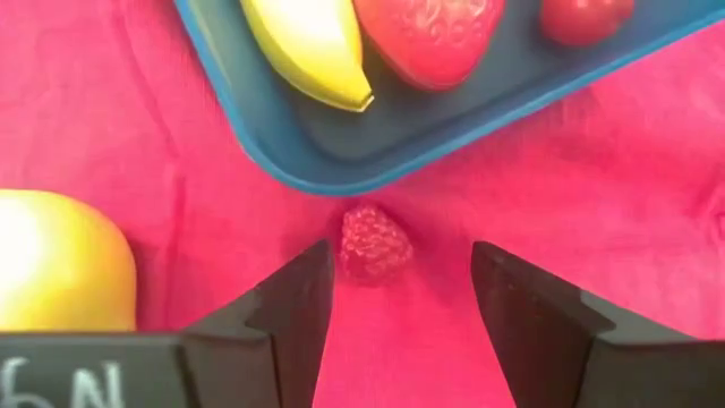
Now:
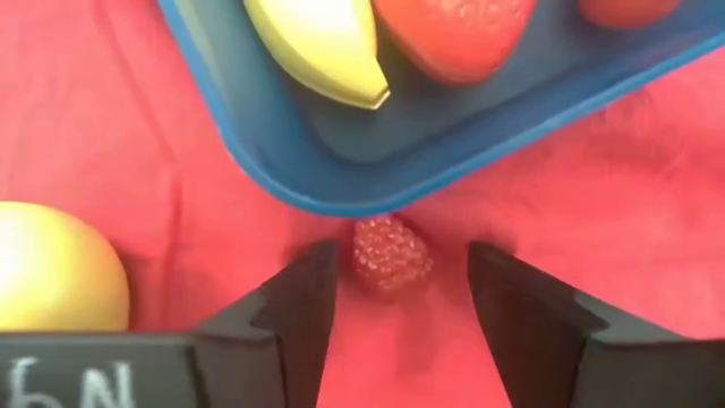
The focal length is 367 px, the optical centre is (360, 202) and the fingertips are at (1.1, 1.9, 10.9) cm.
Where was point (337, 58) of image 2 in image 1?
[327, 67]
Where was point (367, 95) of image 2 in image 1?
[354, 99]
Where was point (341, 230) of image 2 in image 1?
[331, 221]
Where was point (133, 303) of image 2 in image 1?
[139, 290]
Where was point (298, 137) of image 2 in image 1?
[293, 136]
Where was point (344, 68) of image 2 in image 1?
[333, 75]
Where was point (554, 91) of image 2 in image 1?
[517, 98]
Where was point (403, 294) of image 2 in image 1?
[386, 278]
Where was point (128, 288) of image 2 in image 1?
[136, 275]
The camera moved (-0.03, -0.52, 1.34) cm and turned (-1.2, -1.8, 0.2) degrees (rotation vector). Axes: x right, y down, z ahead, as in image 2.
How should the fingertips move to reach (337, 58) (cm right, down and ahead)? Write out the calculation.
Match in image 1: (327, 67)
Lens distortion: small
With the camera's turn undone = (327, 67) rotated by (1.2, 1.8, -0.2) degrees = (338, 59)
Shift in x = 338 - 337 = 1 px, too small to triangulate
Depth by eye: about 9.0 cm
Right of the camera = (x - centre x) * depth / focal length = (337 - 360) * 9.0 / 367 = -0.6 cm
Down from the camera = (y - centre y) * depth / focal length = (58 - 202) * 9.0 / 367 = -3.5 cm
From the fingertips = (right, down, depth) - fingertips = (-0.6, -3.5, 9.0) - (1.1, 1.9, 10.9) = (-1.7, -5.4, -1.9) cm
Would the fingertips close on that exact spot? no
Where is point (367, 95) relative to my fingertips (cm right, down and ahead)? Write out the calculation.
Match in image 1: (354, 99)
Lens distortion: small
With the camera's turn undone = (354, 99) rotated by (1.2, 1.8, -0.2) degrees = (365, 91)
Shift in y = 91 - 95 = -4 px, too small to triangulate
Depth by eye: about 9.6 cm
Right of the camera = (x - centre x) * depth / focal length = (367 - 360) * 9.6 / 367 = 0.2 cm
Down from the camera = (y - centre y) * depth / focal length = (95 - 202) * 9.6 / 367 = -2.8 cm
From the fingertips = (right, down, depth) - fingertips = (0.2, -2.8, 9.6) - (1.1, 1.9, 10.9) = (-0.9, -4.7, -1.3) cm
Would the fingertips close on that exact spot? no
